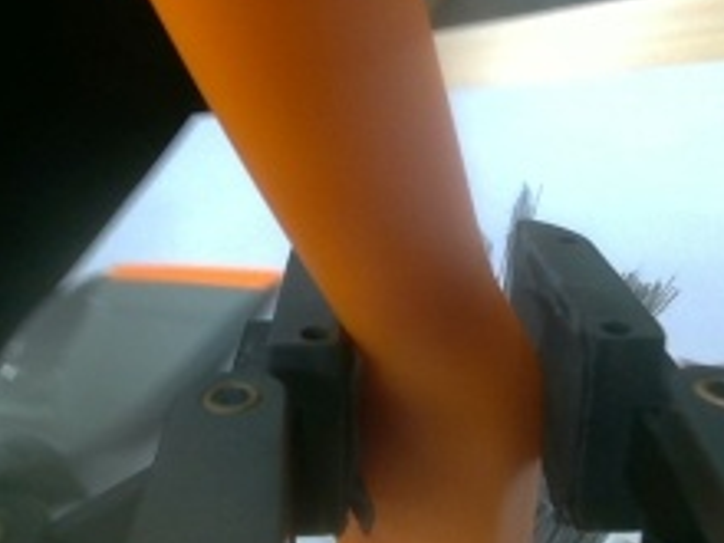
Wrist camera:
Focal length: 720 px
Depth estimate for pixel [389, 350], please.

About 7.9 cm

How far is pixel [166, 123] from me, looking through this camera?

About 134.8 cm

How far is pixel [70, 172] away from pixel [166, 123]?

About 21.1 cm

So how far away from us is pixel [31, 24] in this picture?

About 117.3 cm

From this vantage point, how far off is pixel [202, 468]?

About 6.1 cm

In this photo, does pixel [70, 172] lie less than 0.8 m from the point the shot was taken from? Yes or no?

No

